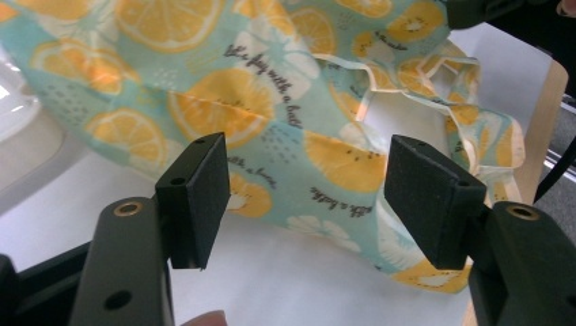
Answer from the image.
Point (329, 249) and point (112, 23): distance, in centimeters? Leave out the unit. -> 17.0
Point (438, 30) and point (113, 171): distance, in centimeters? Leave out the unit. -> 27.7
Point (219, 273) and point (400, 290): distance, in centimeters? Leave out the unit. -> 11.4
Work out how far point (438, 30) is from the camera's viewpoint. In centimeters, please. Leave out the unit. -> 24.7
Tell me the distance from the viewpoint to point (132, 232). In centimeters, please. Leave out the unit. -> 6.4
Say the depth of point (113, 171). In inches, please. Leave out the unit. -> 7.8
